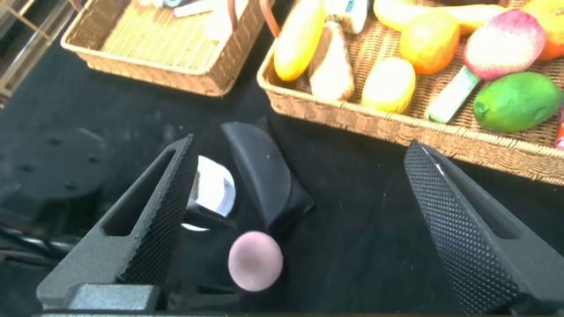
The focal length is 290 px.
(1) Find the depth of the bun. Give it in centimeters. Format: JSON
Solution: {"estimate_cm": 33.8}
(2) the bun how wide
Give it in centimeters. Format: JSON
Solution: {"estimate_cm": 6.6}
